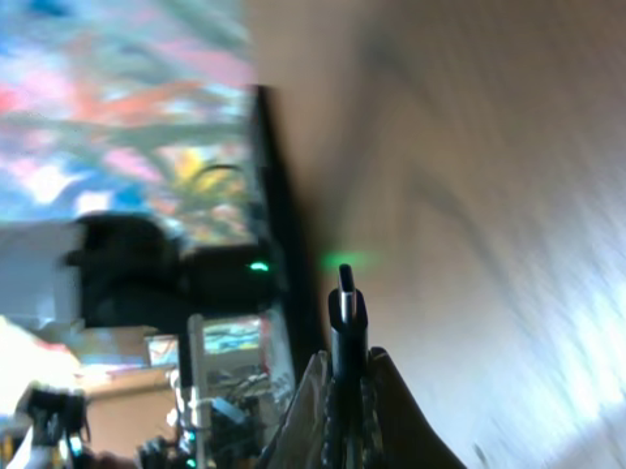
whether the spot at (527,188) is farther from the viewer than the spot at (184,340)
[A] Yes [B] No
[B]
In terms of distance from the camera, does the spot at (517,416) exceed the spot at (625,44)?
[A] No [B] Yes
[B]
depth of the spot at (140,186)
[A] 173.4 cm [B] 117.4 cm
[B]
Camera distance of the spot at (565,113)?
[A] 12.3 cm [B] 5.7 cm
[A]
